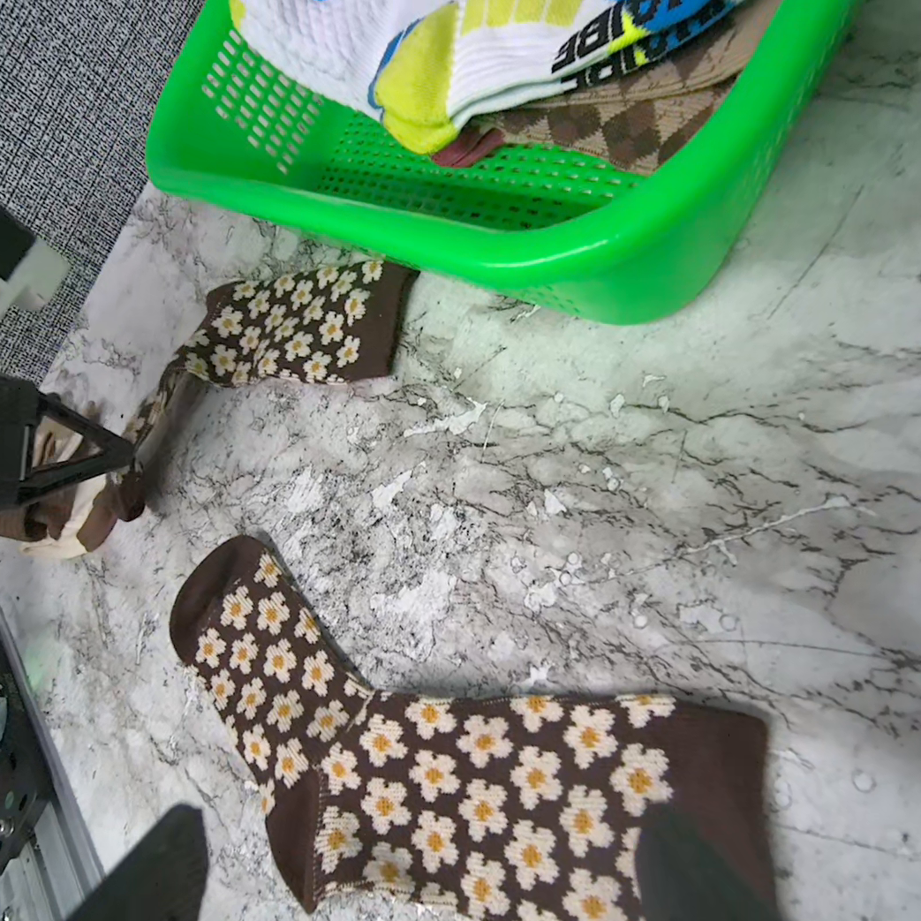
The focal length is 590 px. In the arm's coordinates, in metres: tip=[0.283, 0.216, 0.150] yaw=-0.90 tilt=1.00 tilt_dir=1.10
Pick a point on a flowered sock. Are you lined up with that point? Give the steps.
Flowered sock: at (474, 806)
Spot straight below the gripper: (638, 813)
Offset right in the image ≈ -0.065 m
Offset up in the image ≈ 0.000 m
Image right, in the arm's axes = (cos(yaw), sin(yaw)) = (cos(-0.90), sin(-0.90)) = (0.622, -0.783)
Image up, in the arm's axes = (-sin(yaw), cos(yaw)) = (0.783, 0.622)
Move = offset right × image right + offset up × image up = -0.065 × (0.622, -0.783) + 0.000 × (0.783, 0.622) = (-0.040, 0.051) m
Target = tip + move = (0.283, 0.216) + (-0.040, 0.051) = (0.243, 0.267) m
Distance to move = √((-0.040)² + 0.051²) = 0.065 m
Lined up (within 0.02 m)? 0.065 ≥ 0.02, so no
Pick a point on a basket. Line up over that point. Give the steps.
Basket: at (604, 244)
Spot straight below the gripper: (638, 813)
Offset right in the image ≈ 0.033 m, ignoring height (the point only appears left of the landing spot because of the viewpoint)
Offset up in the image ≈ 0.138 m
Image right, in the arm's axes = (cos(yaw), sin(yaw)) = (cos(-0.90), sin(-0.90)) = (0.622, -0.783)
Image up, in the arm's axes = (-sin(yaw), cos(yaw)) = (0.783, 0.622)
Move = offset right × image right + offset up × image up = 0.033 × (0.622, -0.783) + 0.138 × (0.783, 0.622) = (0.129, 0.060) m
Target = tip + move = (0.283, 0.216) + (0.129, 0.060) = (0.412, 0.276) m
Distance to move = √(0.129² + 0.060²) = 0.142 m
Lined up before the move (within 0.02 m)? 0.142 ≥ 0.02, so no
